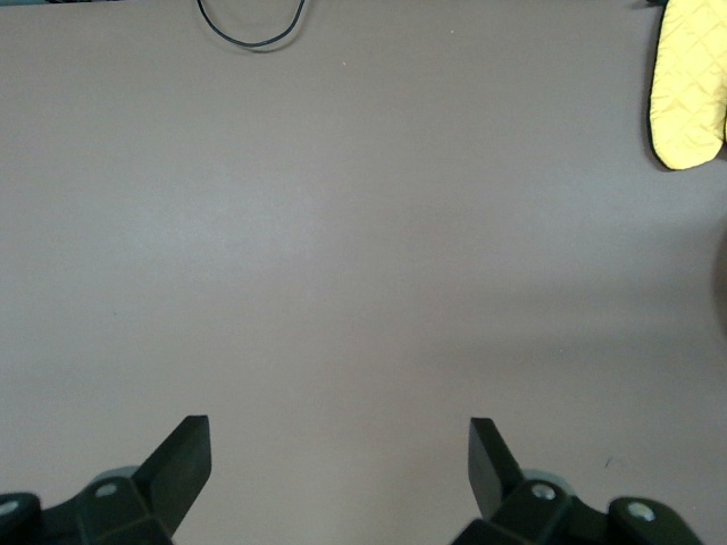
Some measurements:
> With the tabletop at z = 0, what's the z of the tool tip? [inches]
roughly 18.3 inches
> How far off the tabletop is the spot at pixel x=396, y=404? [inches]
roughly 0.0 inches
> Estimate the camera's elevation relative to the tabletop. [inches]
roughly 24.6 inches
